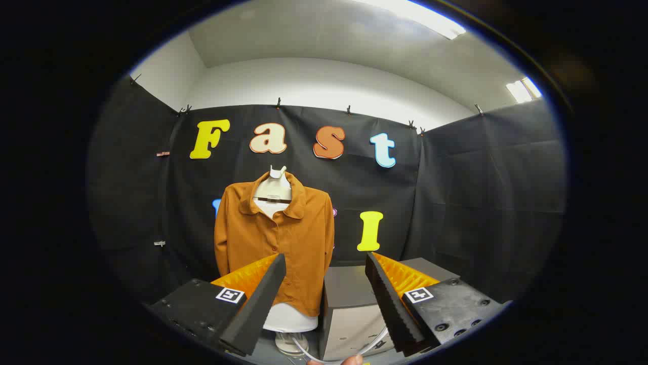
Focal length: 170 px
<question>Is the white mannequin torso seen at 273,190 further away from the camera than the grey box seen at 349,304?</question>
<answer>Yep</answer>
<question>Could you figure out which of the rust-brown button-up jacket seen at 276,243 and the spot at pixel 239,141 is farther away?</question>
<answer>The spot at pixel 239,141.</answer>
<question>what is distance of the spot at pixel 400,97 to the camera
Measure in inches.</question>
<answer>That's 49.3 in.</answer>
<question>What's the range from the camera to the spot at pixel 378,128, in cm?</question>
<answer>Around 111.7 cm.</answer>
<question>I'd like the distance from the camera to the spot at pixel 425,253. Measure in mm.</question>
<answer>Roughly 957 mm from the viewpoint.</answer>
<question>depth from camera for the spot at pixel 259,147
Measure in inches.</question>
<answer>36.0 in from the camera.</answer>
